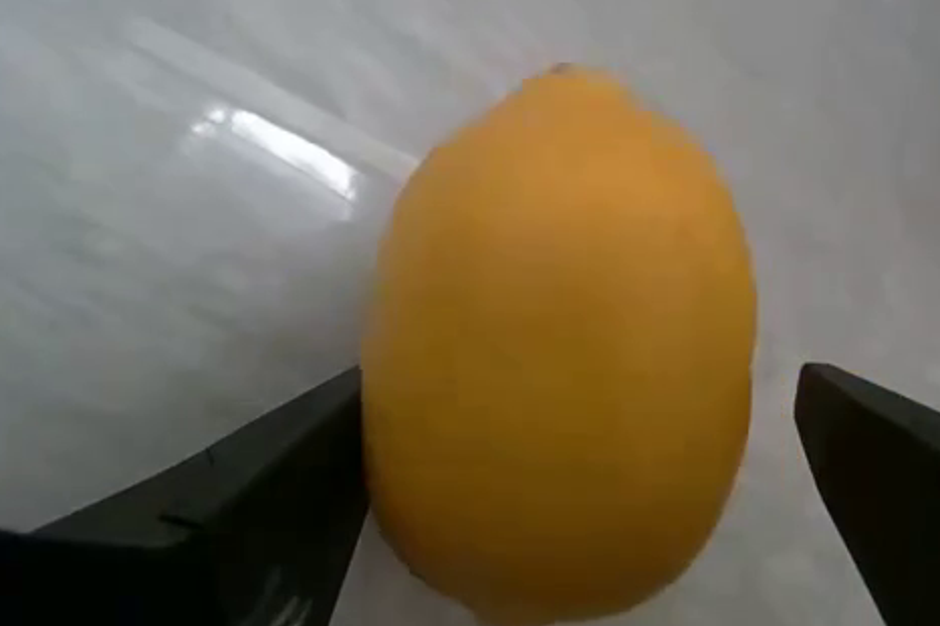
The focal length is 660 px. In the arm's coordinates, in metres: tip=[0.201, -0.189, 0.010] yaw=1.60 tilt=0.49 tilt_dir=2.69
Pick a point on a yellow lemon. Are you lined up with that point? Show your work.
Yellow lemon: at (559, 340)
Where the gripper would land: (596, 394)
Offset right in the picture ≈ -0.014 m
Offset up in the picture ≈ 0.009 m
Picture right, in the arm's axes = (cos(yaw), sin(yaw)) = (cos(1.60), sin(1.60)) = (-0.029, 1.000)
Picture up, in the arm's axes = (-sin(yaw), cos(yaw)) = (-1.000, -0.029)
Move = offset right × picture right + offset up × picture up = -0.014 × (-0.029, 1.000) + 0.009 × (-1.000, -0.029) = (-0.009, -0.014) m
Target = tip + move = (0.201, -0.189) + (-0.009, -0.014) = (0.192, -0.203) m
Length of the move = √((-0.009)² + (-0.014)²) = 0.017 m
Lined up (within 0.02 m)? 0.017 < 0.02, so yes
